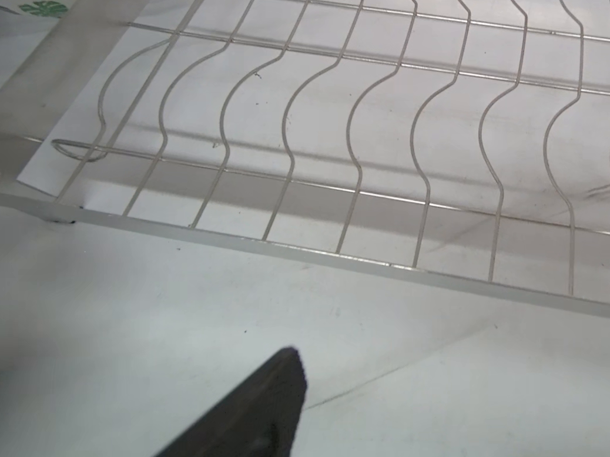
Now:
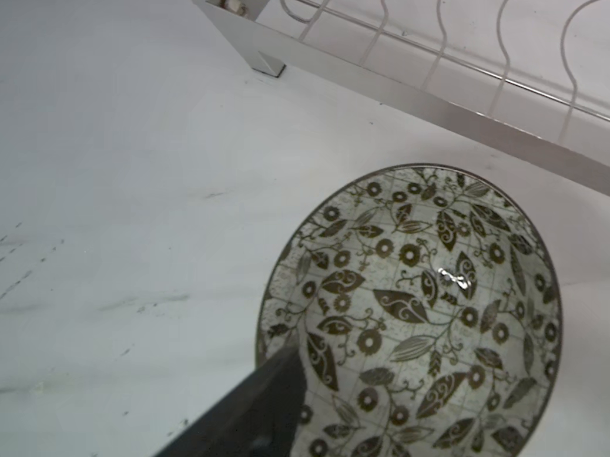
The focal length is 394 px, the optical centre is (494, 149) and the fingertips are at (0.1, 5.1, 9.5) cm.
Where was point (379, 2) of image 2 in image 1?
[159, 127]
